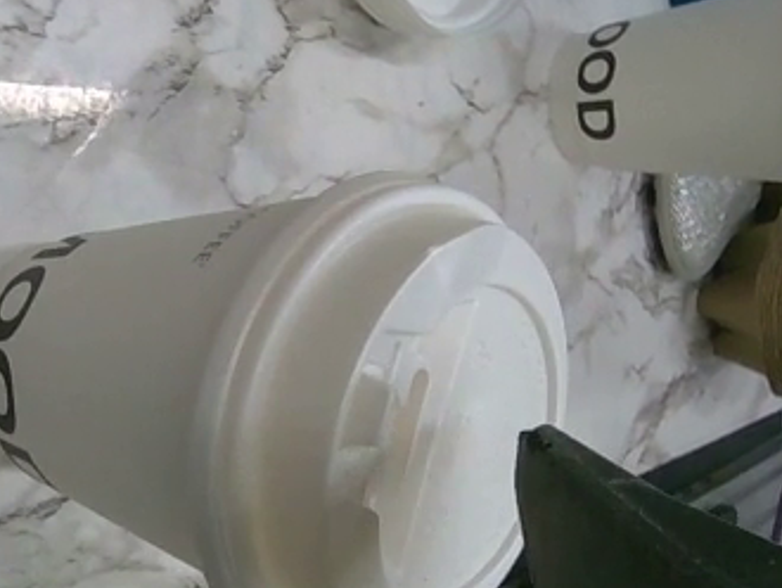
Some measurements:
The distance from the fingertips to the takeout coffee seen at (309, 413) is 19 mm.
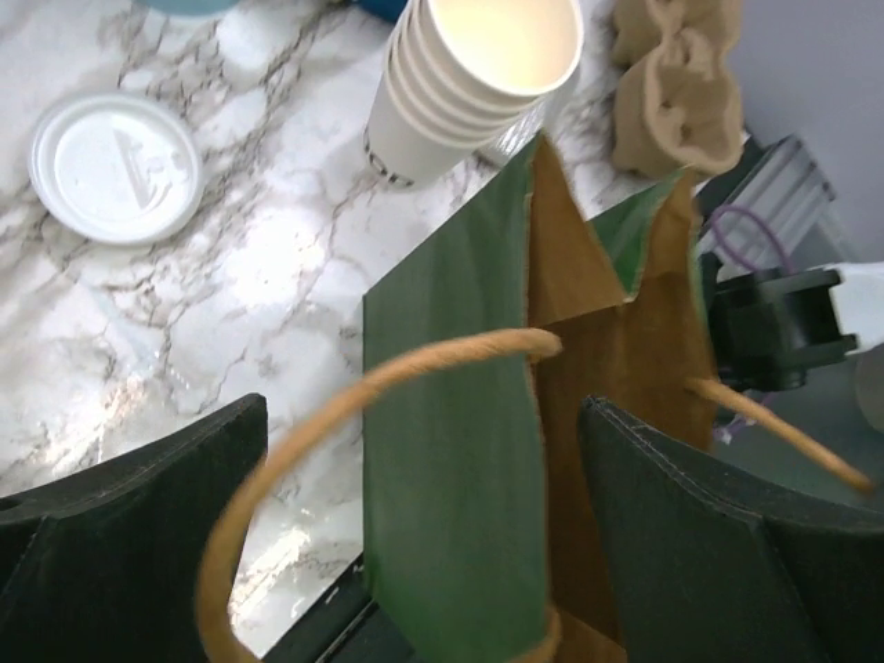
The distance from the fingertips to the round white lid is 298 mm.
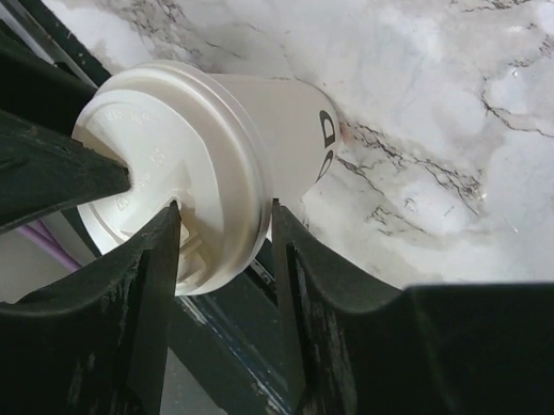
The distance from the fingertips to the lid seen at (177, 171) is 23 mm.
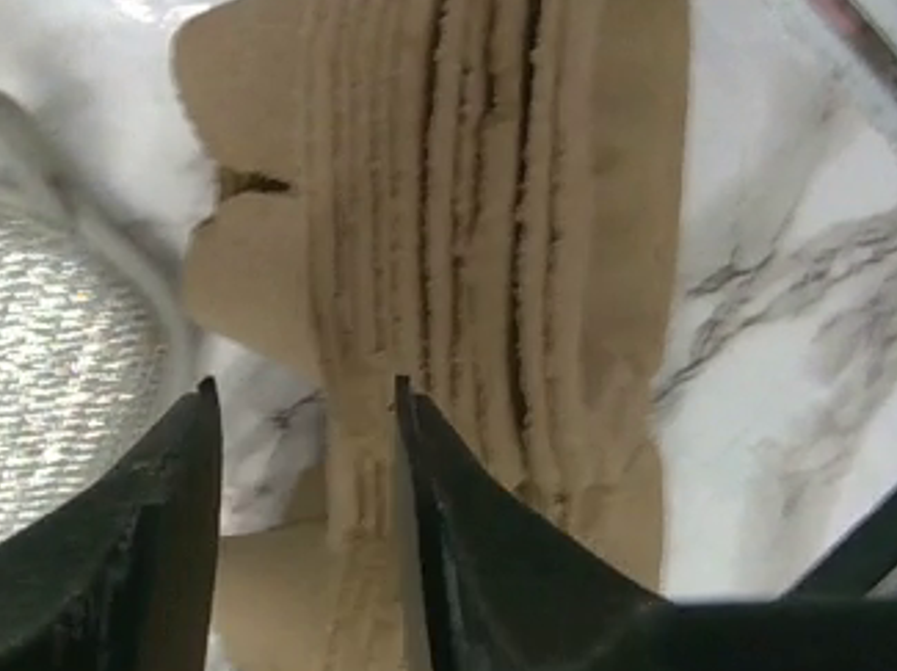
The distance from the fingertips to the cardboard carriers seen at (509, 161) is 46 mm.
